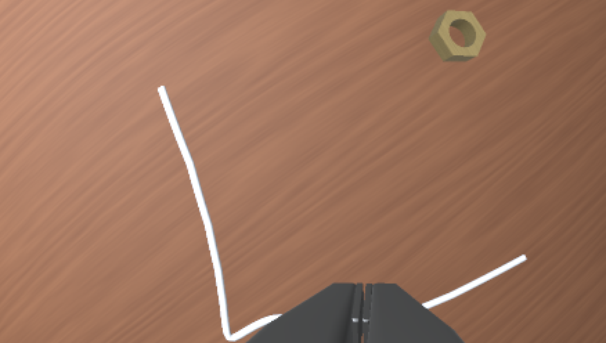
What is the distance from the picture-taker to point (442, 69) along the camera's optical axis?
208 millimetres

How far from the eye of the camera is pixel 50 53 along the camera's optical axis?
0.626ft

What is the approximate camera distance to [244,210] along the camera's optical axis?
20.1 cm

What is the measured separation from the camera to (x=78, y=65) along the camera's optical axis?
0.192 meters

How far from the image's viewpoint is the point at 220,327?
0.201m

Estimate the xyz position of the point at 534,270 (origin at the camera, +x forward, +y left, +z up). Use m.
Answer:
(0.215, -0.141, -0.062)

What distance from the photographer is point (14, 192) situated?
0.624 feet

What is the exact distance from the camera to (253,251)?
20.2 centimetres

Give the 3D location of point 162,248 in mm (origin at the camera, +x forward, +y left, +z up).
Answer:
(198, 73, -38)

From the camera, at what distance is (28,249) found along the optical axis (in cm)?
19.1
